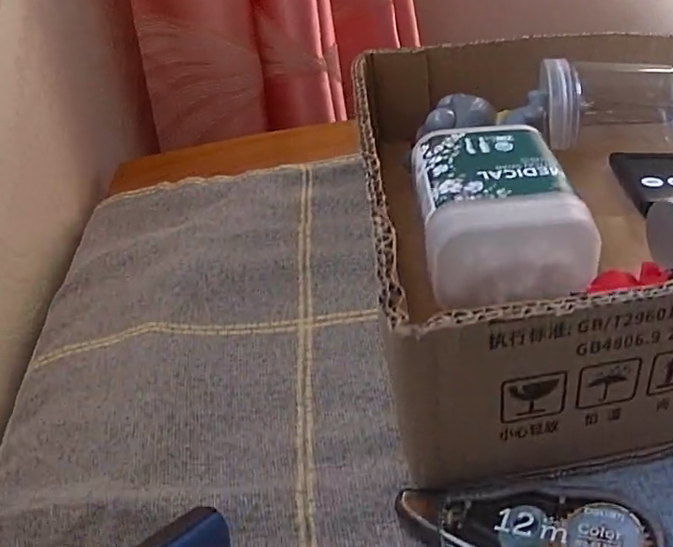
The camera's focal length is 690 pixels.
Which one is closer to the lens, the spot at (306,203) or the spot at (221,120), in this image? the spot at (306,203)
Which one is closer to the lens, the spot at (41,504) or the spot at (23,401), in this image? the spot at (41,504)
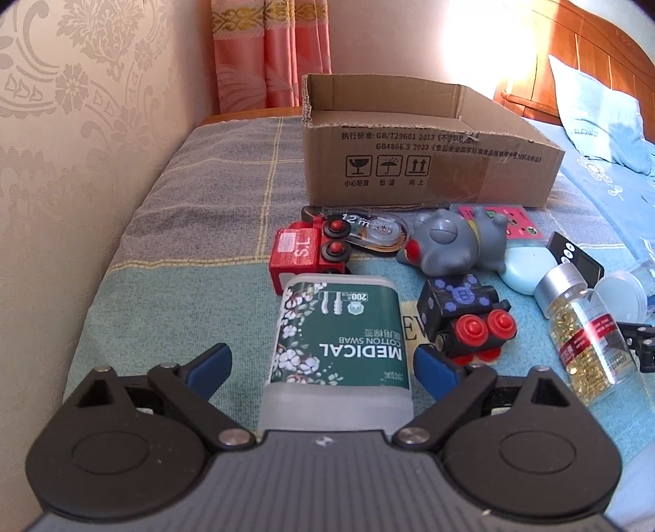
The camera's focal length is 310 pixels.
Which one is closer to the lens, the spot at (188,391) or the spot at (353,182), in this image? the spot at (188,391)
Which one is closer to the lens, the spot at (280,402) or the spot at (510,341), in this image? the spot at (280,402)
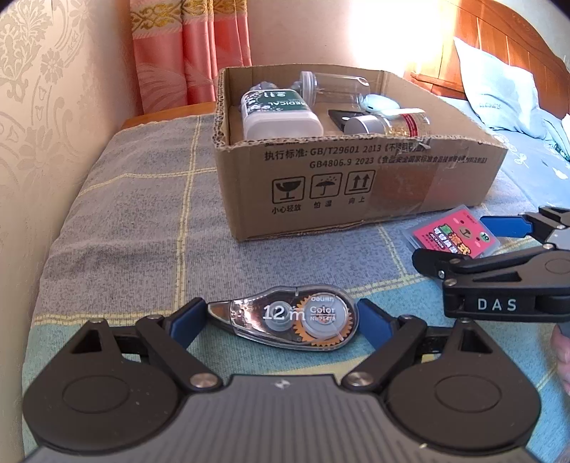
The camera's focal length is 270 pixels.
Which one is closer to the lens, the spot at (301,125) or the spot at (451,143), in this image? the spot at (451,143)
Which one is closer to the lens, the spot at (264,430) or the spot at (340,150), in this image? the spot at (264,430)
